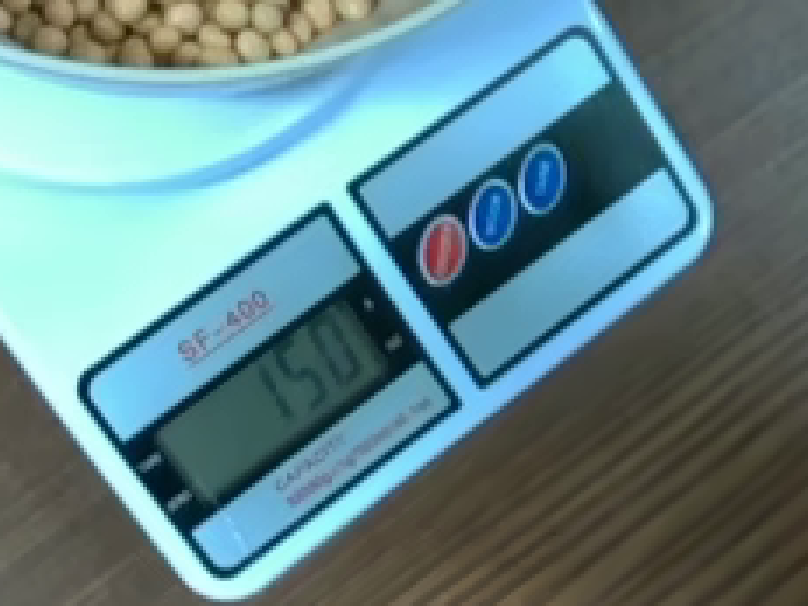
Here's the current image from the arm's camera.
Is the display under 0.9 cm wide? no
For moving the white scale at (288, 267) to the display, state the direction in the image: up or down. down
